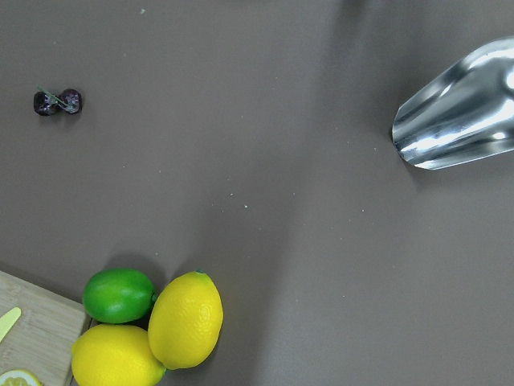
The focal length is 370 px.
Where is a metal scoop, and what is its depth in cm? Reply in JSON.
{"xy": [458, 121], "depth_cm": 34.8}
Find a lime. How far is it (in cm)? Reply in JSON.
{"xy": [118, 295], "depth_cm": 35.1}
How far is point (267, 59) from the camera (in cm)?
39.4
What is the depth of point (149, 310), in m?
0.368
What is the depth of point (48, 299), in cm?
39.2
